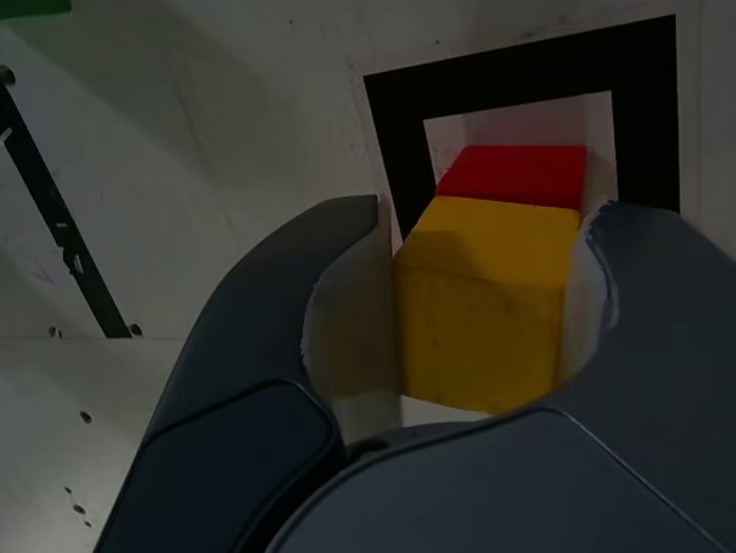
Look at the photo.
Question: Range to the spot at (75, 295)?
A) 10 cm
B) 31 cm
C) 18 cm
Answer: B

Question: Range to the spot at (137, 412)?
A) 68 cm
B) 34 cm
Answer: B

Question: Range to the spot at (122, 131)?
A) 41 cm
B) 70 cm
C) 24 cm
D) 120 cm
Answer: C

Question: Range to the spot at (56, 322)?
A) 33 cm
B) 15 cm
C) 22 cm
D) 48 cm
Answer: A

Question: Range to the spot at (185, 252)?
A) 53 cm
B) 26 cm
Answer: B

